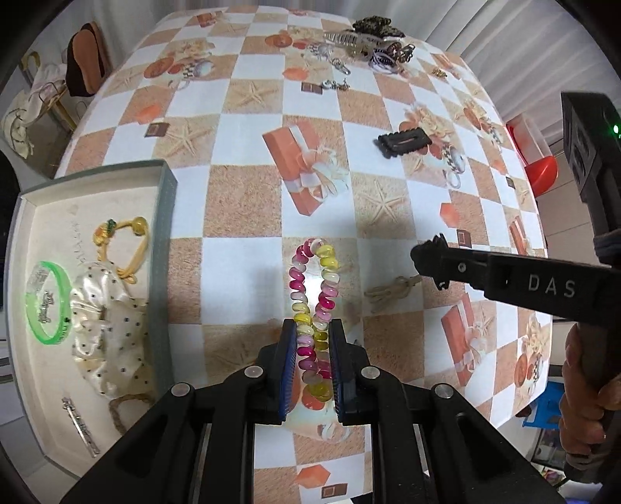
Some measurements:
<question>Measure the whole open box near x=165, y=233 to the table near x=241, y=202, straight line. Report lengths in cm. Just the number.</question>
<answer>6.6</answer>
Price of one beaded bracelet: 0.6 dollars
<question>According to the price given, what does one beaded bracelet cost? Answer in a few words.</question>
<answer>0.6 dollars</answer>
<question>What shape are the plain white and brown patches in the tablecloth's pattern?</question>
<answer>They are squares, arranged like a checkerboard.</answer>
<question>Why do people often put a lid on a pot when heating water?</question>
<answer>A lid keeps the heat in, so the water boils sooner.</answer>
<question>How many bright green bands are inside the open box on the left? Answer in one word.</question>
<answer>One</answer>
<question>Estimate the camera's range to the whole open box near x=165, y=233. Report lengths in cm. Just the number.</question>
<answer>15.4</answer>
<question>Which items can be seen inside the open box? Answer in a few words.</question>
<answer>Green band, yellow hair tie, polka-dot scrunchie, silver clip, brown band</answer>
